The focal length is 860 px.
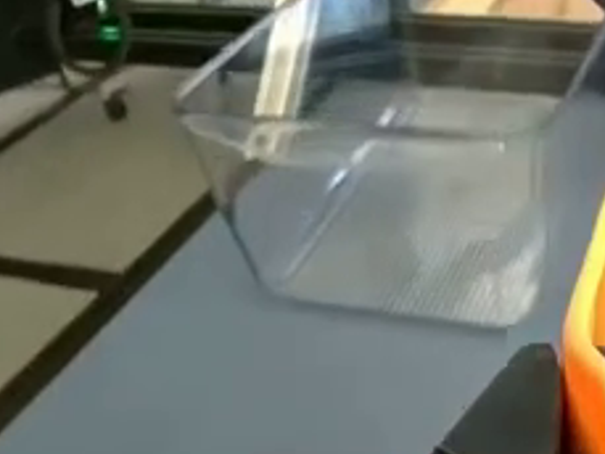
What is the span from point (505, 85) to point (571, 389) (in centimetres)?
44.6

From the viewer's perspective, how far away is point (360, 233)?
343 millimetres

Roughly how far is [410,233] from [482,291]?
38mm

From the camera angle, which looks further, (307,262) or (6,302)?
(6,302)

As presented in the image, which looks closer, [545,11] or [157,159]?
[545,11]

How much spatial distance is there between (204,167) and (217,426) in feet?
0.321

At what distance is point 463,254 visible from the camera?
0.329 meters

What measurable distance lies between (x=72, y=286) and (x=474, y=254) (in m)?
0.206

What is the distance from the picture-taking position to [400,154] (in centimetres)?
29.8

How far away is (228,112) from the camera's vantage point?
0.387 meters

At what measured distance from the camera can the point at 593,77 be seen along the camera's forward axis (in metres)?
0.347

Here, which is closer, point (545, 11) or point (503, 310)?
point (503, 310)

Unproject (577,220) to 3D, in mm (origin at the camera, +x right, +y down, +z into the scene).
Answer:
(129, -3, 395)

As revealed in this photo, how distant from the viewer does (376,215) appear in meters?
0.332

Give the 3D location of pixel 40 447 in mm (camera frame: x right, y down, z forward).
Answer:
(-93, 82, 345)

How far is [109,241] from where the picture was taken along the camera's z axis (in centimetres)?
47.7

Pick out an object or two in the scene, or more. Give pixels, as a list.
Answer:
- clear basket [410,133]

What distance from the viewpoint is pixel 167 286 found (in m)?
0.416
